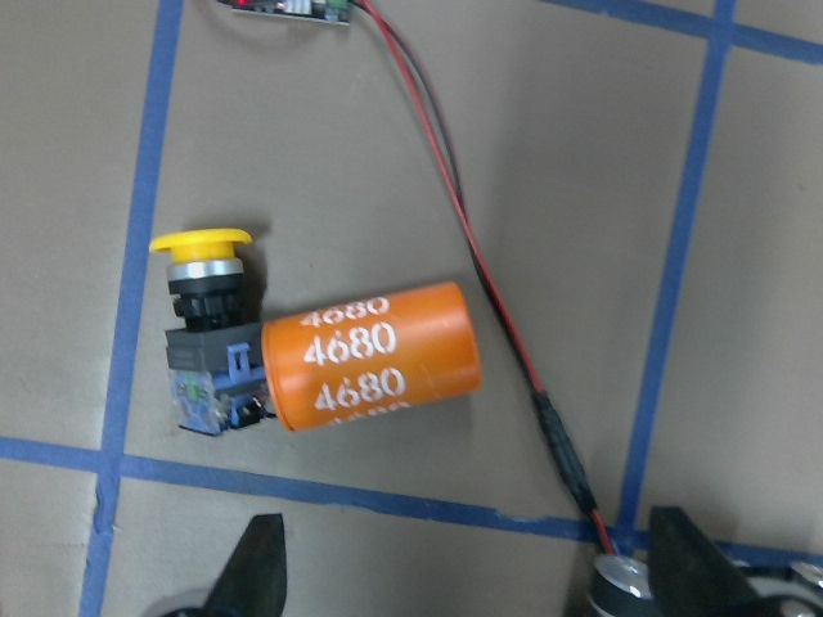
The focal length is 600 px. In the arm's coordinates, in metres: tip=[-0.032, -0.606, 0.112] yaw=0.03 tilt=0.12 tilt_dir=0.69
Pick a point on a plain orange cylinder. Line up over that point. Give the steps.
Plain orange cylinder: at (373, 356)
Where the gripper would land: (421, 425)
Error right in the image ≈ -0.022 m
Error up in the image ≈ 0.038 m
Image right, in the arm's axes = (cos(yaw), sin(yaw)) = (cos(0.03), sin(0.03)) = (1.000, 0.030)
Image up, in the arm's axes = (-sin(yaw), cos(yaw)) = (-0.030, 1.000)
Move = error right × image right + error up × image up = -0.022 × (1.000, 0.030) + 0.038 × (-0.030, 1.000) = (-0.023, 0.037) m
Target = tip + move = (-0.032, -0.606) + (-0.023, 0.037) = (-0.055, -0.569) m
Distance to move = √((-0.023)² + 0.037²) = 0.044 m
Already lined up (within 0.02 m)? 0.044 ≥ 0.02, so no
